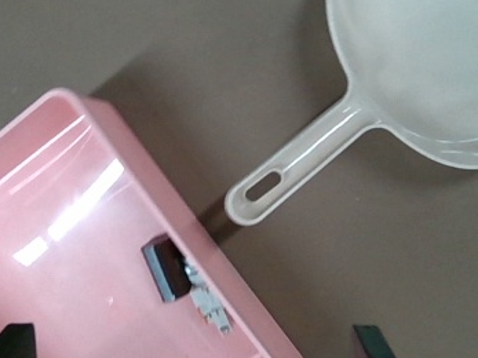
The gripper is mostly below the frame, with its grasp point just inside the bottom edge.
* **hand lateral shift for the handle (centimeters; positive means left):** -8.9
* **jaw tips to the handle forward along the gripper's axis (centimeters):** 28.6
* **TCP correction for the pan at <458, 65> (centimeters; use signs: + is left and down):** [-19.7, -11.1]
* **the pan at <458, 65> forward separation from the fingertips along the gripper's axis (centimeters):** 27.9
